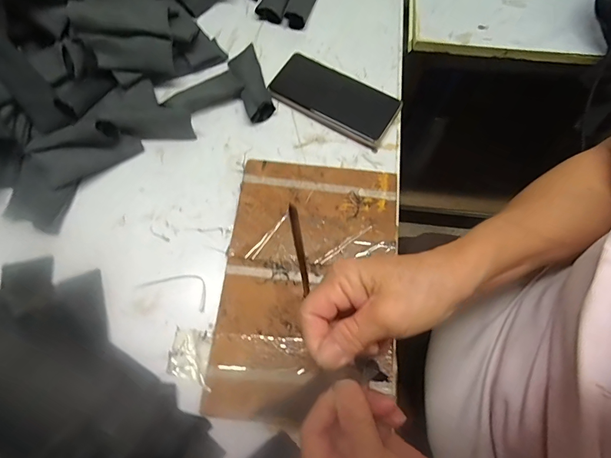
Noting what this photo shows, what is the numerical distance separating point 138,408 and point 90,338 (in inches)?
3.35

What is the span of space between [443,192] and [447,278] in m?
0.898

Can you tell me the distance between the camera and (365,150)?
45.8 cm

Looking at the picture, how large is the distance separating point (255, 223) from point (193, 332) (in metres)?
0.130

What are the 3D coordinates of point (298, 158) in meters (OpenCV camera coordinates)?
(-0.009, -0.087, 0.457)

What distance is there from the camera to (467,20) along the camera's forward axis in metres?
0.520

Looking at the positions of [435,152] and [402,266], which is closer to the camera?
[402,266]

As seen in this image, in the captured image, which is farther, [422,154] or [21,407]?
[422,154]

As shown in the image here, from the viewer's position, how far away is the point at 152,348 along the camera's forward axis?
0.372 m

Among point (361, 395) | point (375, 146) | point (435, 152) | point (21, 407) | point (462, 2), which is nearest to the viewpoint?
point (361, 395)

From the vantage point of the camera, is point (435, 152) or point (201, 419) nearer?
point (201, 419)

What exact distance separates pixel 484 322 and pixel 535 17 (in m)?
0.436

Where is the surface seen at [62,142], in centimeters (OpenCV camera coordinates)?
(-26.9, -9.6, 41.4)

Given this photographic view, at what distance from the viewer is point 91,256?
40.8 cm

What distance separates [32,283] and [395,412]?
384 mm

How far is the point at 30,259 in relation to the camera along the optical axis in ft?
1.335

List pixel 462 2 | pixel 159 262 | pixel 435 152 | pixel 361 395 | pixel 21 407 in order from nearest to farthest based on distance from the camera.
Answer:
1. pixel 361 395
2. pixel 21 407
3. pixel 159 262
4. pixel 462 2
5. pixel 435 152

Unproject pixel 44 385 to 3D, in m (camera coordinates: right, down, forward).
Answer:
(-0.236, 0.142, 0.339)

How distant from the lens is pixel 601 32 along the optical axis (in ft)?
1.597

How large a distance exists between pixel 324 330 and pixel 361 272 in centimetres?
4.6

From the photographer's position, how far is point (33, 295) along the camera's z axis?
38.9 cm

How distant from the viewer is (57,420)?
0.320 m

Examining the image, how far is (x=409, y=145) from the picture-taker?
94.6 centimetres
